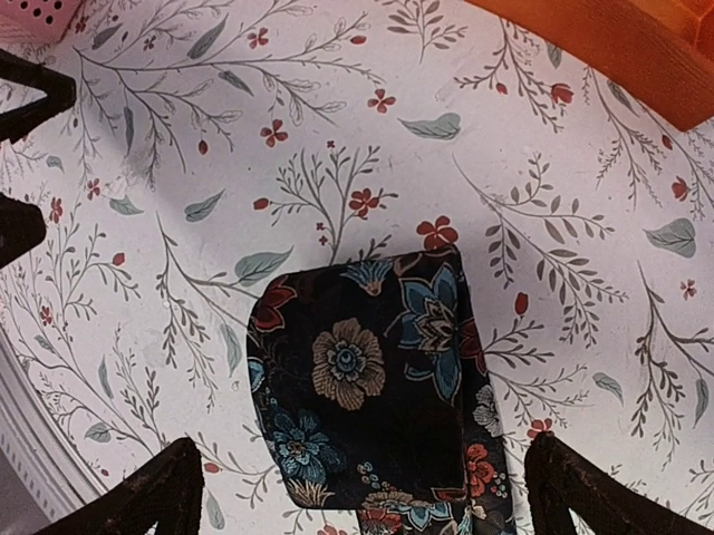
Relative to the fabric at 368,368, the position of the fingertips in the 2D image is lower.
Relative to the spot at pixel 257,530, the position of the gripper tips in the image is higher.
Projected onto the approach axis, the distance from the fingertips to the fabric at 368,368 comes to 0.9 inches.
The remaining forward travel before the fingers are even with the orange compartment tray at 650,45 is 2.9 inches.
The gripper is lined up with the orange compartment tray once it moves 4.8 inches right and 4.9 inches up.
